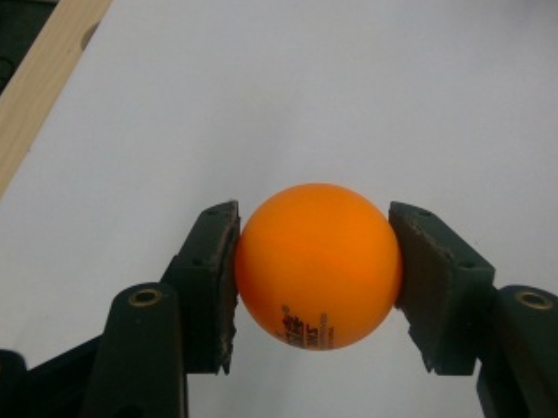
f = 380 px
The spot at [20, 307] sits 292 mm from the camera.
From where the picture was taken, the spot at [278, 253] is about 74 mm away.
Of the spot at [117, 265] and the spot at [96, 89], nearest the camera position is the spot at [117, 265].
